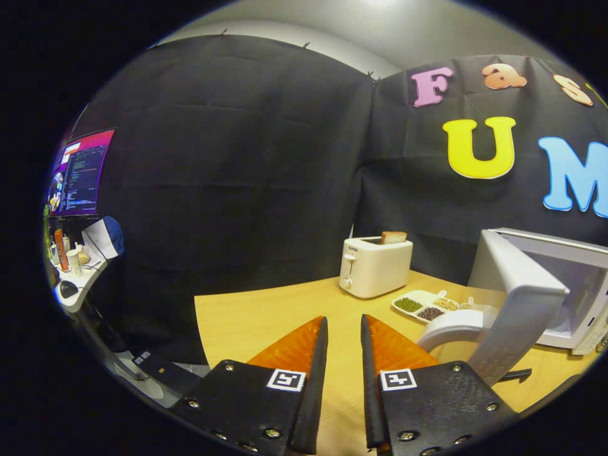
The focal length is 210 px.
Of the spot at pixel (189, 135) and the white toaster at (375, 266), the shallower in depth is the white toaster at (375, 266).
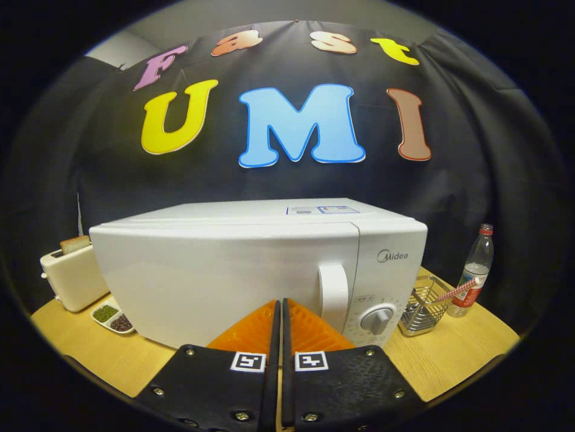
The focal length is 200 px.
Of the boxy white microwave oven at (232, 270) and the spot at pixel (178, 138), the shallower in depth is the boxy white microwave oven at (232, 270).
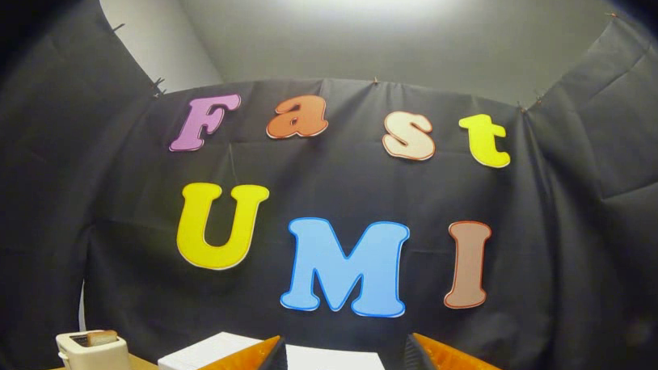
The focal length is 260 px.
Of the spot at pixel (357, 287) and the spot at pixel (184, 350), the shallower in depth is the spot at pixel (184, 350).
